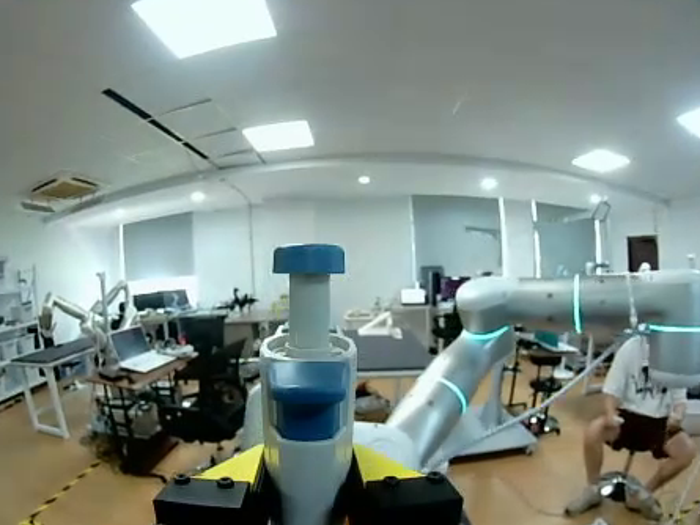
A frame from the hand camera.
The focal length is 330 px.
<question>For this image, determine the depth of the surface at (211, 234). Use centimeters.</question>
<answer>~531.3 cm.</answer>
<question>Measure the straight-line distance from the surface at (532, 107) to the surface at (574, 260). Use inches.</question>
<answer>~163.6 in.</answer>
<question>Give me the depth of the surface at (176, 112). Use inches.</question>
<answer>~85.1 in.</answer>
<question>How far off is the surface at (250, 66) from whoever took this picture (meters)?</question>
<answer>~1.799 m.</answer>
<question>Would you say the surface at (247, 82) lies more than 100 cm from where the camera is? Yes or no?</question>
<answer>Yes.</answer>
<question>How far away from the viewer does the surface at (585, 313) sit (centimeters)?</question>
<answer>~45.3 cm.</answer>
